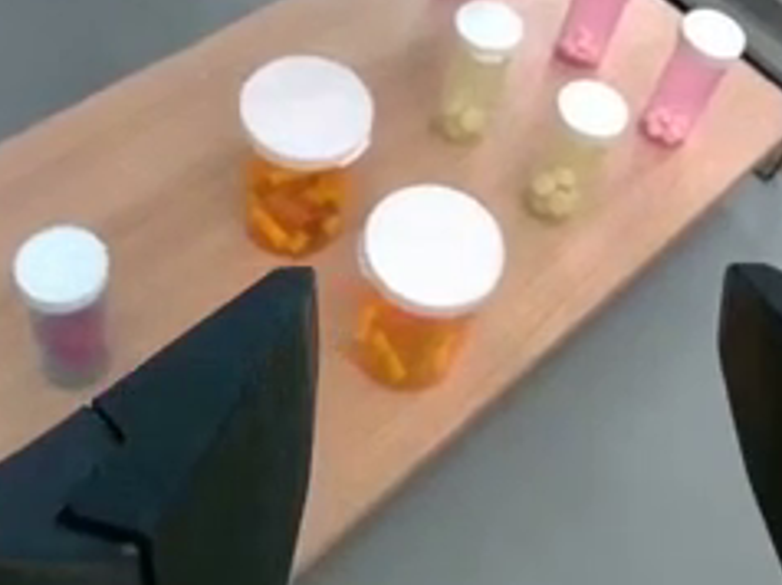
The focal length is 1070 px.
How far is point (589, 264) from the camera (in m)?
0.423
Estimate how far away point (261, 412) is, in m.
0.083
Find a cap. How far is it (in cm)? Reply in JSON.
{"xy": [432, 231], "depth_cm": 33.9}
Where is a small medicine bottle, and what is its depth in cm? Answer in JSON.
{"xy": [307, 113], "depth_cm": 35.6}
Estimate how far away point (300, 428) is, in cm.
9.6
